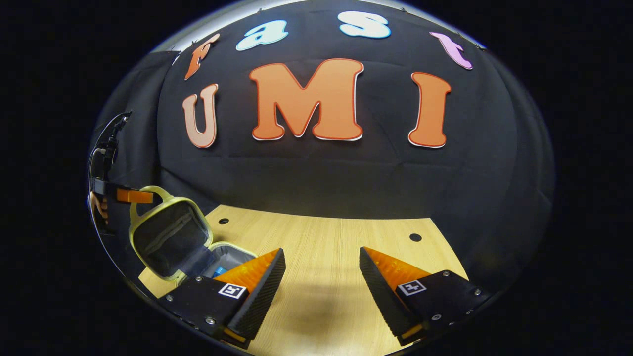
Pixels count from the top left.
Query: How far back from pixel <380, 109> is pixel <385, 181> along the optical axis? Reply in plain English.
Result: About 5.5 in further away.
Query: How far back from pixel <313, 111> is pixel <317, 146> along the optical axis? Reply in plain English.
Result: About 2.8 in further away.
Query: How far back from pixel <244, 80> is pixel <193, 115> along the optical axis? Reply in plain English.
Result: About 3.2 in further away.
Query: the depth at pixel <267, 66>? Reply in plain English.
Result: Depth: 14.9 in.
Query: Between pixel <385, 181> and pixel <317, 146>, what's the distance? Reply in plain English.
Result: It's about 11.5 in.
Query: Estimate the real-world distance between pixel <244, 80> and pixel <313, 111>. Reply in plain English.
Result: The distance is about 11.7 in.
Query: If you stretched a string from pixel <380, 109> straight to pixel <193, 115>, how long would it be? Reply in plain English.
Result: Somewhere around 30.3 in.
